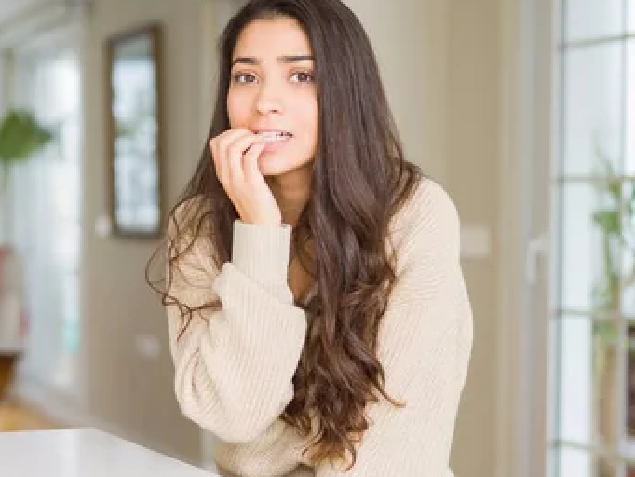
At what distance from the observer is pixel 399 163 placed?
167 cm

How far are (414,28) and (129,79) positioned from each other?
2.95m

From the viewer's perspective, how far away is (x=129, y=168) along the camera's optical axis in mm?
6941

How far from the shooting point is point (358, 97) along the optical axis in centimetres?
161

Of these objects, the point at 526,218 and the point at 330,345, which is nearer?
the point at 330,345

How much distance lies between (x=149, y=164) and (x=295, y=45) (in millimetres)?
5155

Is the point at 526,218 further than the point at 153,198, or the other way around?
the point at 153,198

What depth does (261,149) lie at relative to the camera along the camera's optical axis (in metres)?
1.60

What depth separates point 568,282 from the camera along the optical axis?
4034 mm

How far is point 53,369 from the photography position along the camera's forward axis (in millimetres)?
8921

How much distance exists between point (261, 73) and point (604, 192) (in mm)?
2431

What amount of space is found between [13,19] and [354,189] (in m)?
7.76

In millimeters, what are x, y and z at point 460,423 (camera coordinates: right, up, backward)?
(440, -569, -4274)

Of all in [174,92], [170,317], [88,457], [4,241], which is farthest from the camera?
[4,241]

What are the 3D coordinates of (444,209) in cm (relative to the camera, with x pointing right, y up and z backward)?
(15, 3, -164)

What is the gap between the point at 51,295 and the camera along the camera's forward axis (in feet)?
29.1

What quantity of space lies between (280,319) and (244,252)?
0.09m

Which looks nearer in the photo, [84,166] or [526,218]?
[526,218]

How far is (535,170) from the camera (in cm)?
410

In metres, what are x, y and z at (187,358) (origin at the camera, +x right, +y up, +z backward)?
(-0.15, -0.14, -1.59)

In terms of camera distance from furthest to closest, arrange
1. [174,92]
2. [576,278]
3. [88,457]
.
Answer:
[174,92] > [576,278] > [88,457]

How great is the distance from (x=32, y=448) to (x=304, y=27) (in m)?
0.56

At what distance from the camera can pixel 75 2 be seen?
7638mm
